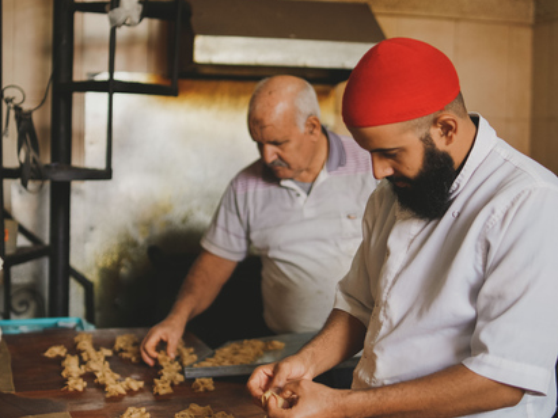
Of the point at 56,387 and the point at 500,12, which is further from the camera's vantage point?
the point at 500,12

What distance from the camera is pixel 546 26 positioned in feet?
14.9

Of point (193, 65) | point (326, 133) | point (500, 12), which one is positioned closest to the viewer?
point (326, 133)

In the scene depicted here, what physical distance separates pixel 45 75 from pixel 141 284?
116 cm

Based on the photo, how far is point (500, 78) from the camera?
4.62m

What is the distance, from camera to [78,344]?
2611mm

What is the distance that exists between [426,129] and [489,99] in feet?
10.0

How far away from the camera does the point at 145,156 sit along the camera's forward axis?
13.6 ft

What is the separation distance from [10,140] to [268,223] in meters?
1.63

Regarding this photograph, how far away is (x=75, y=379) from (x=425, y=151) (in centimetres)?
116

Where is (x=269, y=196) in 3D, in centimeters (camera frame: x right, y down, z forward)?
(-4, -5, 306)

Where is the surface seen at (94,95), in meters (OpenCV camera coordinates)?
(-0.92, -0.57, 4.02)

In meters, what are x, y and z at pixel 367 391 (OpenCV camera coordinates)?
(0.19, 0.39, 1.68)

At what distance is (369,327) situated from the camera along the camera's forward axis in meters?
1.94

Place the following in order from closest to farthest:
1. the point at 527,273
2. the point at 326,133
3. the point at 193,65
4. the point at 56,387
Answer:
the point at 527,273 < the point at 56,387 < the point at 326,133 < the point at 193,65

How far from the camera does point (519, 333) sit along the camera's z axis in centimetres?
156

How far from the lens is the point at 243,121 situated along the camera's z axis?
14.1 ft

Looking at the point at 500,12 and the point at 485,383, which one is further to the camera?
the point at 500,12

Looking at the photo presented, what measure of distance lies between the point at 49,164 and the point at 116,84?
45 centimetres

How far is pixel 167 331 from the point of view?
261 cm

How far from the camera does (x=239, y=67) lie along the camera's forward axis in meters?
3.67

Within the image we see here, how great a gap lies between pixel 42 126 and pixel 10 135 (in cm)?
16
